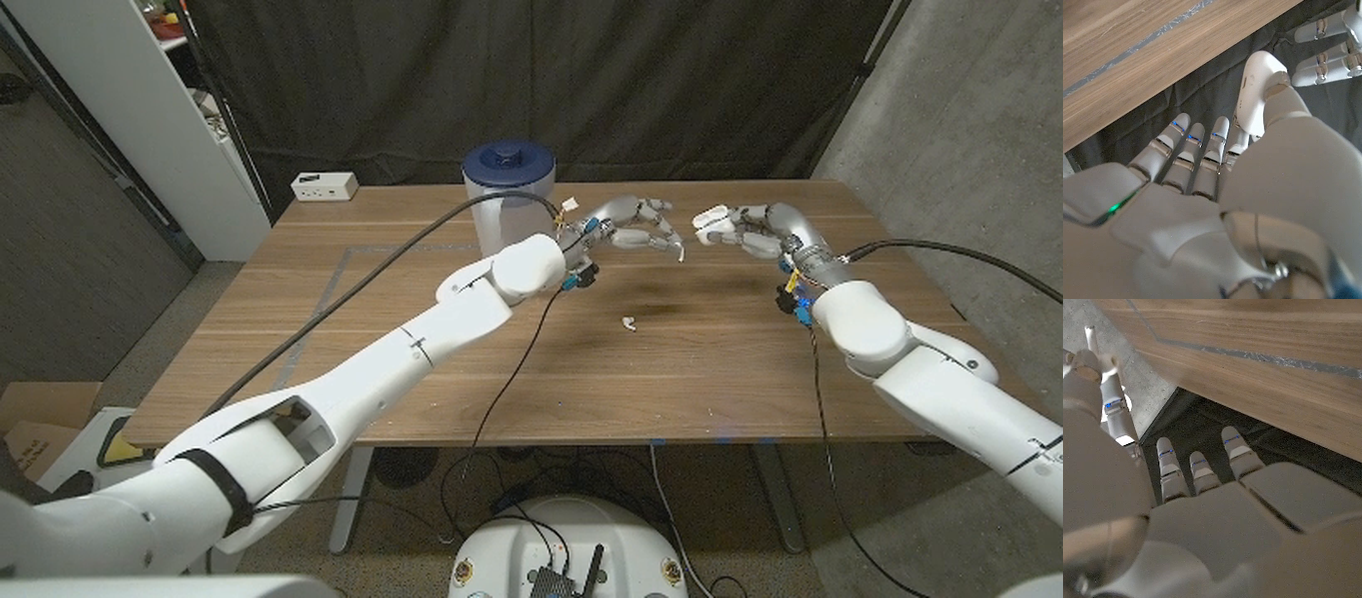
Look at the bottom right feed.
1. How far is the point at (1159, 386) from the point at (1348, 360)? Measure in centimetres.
approx. 68.6 cm
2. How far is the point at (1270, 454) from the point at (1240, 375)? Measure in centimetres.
approx. 21.4 cm
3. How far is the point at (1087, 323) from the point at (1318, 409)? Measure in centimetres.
approx. 62.4 cm
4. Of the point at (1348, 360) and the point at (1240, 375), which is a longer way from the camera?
the point at (1240, 375)
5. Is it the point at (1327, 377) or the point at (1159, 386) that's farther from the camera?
the point at (1159, 386)
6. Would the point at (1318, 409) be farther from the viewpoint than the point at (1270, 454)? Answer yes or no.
no
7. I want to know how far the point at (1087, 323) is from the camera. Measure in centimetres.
approx. 57.5 cm
